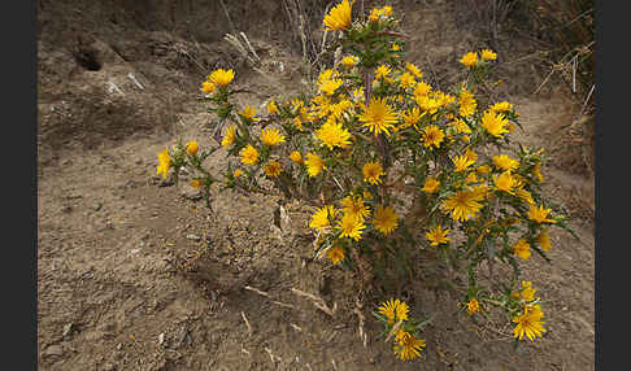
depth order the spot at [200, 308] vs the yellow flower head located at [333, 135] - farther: the spot at [200, 308]
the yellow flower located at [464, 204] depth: 0.411 metres
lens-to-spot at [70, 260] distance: 0.577 metres
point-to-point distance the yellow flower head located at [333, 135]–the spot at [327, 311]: 0.249 metres
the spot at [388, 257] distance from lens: 0.520 metres
